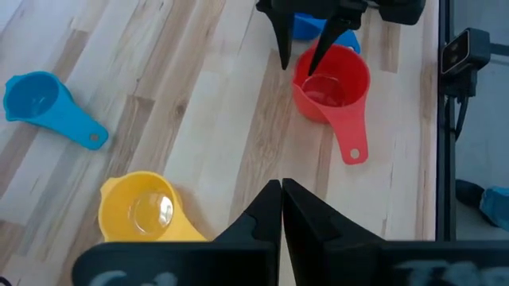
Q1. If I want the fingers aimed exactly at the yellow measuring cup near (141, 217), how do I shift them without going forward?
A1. left by 5.6 inches; down by 4.8 inches

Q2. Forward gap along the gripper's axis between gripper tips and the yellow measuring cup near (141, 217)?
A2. 5.9 inches

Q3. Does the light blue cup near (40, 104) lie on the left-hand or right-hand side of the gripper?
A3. left

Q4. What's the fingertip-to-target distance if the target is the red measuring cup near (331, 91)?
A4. 10.2 inches

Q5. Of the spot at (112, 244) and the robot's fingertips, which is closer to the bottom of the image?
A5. the spot at (112, 244)

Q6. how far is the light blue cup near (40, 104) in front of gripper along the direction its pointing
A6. 9.2 inches

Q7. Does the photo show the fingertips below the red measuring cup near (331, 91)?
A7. yes

